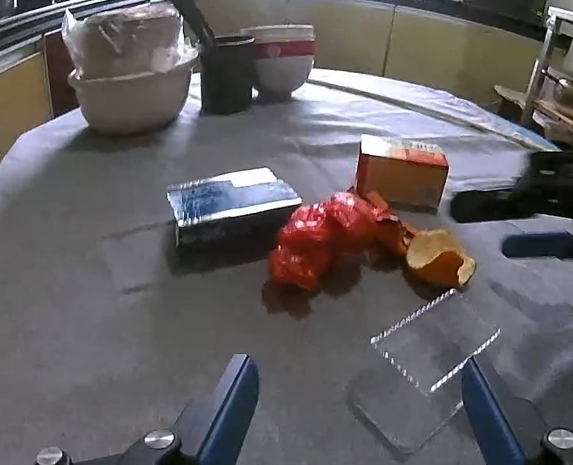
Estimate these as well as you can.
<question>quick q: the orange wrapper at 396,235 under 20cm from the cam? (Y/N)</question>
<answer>N</answer>
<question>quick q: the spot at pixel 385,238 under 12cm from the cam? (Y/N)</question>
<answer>N</answer>
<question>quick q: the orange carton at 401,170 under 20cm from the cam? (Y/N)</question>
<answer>N</answer>
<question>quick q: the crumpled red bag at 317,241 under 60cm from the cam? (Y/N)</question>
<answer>Y</answer>
